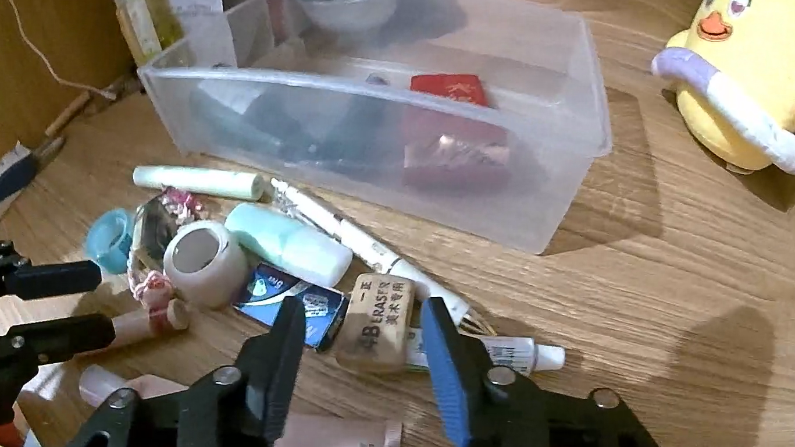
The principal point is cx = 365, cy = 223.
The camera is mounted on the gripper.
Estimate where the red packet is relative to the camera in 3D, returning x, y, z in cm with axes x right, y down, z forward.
(6.5, -9.6, 24.8)
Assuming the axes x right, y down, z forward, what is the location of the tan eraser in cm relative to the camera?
(0.6, 3.9, 13.1)
